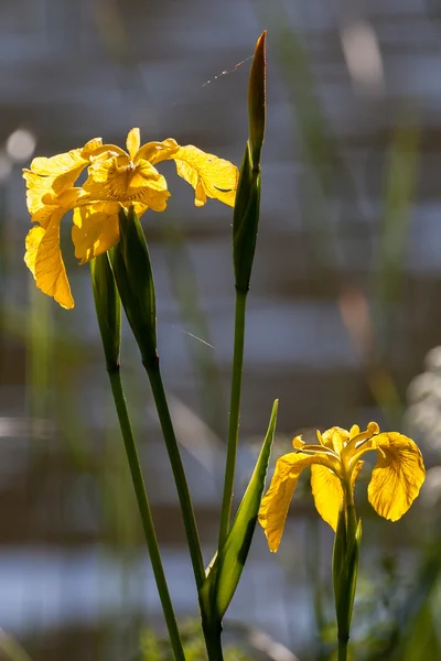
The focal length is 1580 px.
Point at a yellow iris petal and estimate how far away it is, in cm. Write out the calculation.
Pixel: (283, 494)
Opposite edges: (269, 548), (301, 452)
Size in pixels = sqrt((301 - 269)^2 + (548 - 452)^2) = 101 px
Physical size: about 4.9 cm
Distance from the camera = focal length * physical size / size in pixels = 1580 * 4.9 / 101 = 76.7 cm
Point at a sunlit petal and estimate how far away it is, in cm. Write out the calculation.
Pixel: (49, 261)
Opposite edges: (42, 227), (62, 306)
Size in pixels = sqrt((62 - 42)^2 + (306 - 227)^2) = 81 px
Physical size: about 3.9 cm
Distance from the camera = focal length * physical size / size in pixels = 1580 * 3.9 / 81 = 76.1 cm
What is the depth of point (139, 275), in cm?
72.5
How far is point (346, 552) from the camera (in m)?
0.757
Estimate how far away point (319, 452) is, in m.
0.774
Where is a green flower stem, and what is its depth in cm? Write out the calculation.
Pixel: (234, 415)
Opposite edges: (221, 548), (243, 292)
Size in pixels = sqrt((243 - 221)^2 + (548 - 292)^2) = 257 px
Physical size: about 11.8 cm
Distance from the camera = focal length * physical size / size in pixels = 1580 * 11.8 / 257 = 72.5 cm
